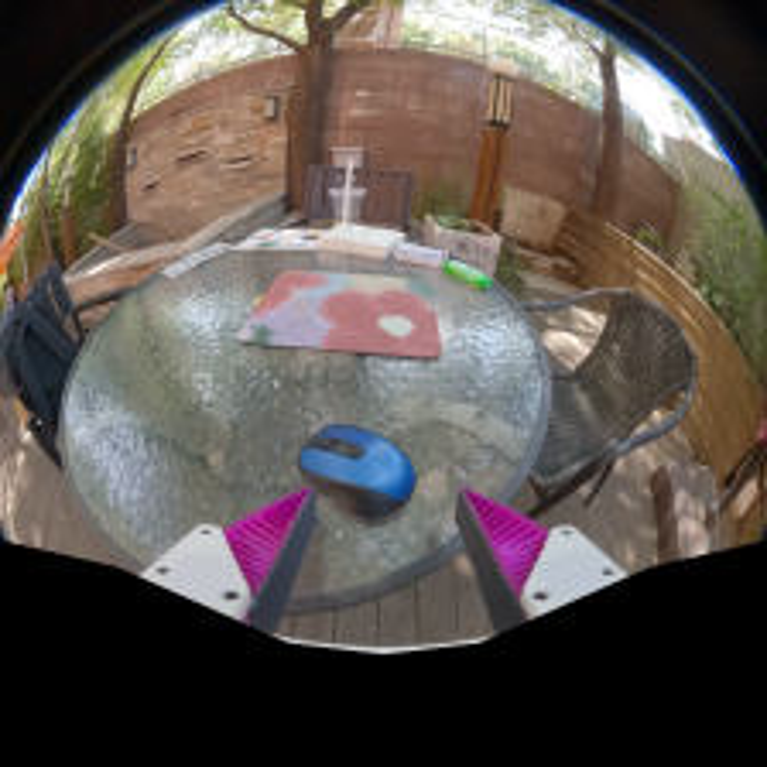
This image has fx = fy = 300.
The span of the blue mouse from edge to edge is 5.9 cm.
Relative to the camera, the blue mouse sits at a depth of 20.6 cm.
